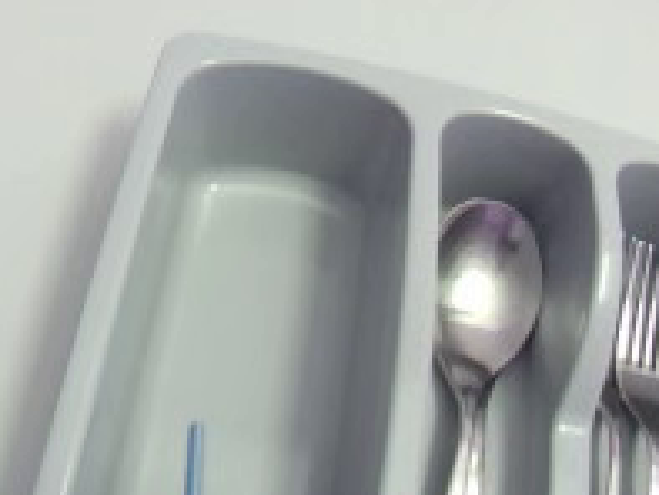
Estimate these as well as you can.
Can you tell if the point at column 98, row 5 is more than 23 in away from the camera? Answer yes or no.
no

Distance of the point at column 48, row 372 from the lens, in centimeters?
23.4 cm

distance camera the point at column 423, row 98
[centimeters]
24.7 cm

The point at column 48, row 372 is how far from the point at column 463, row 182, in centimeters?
15.6 cm

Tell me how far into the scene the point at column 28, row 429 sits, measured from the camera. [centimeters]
22.3 cm

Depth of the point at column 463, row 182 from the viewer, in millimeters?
266 mm

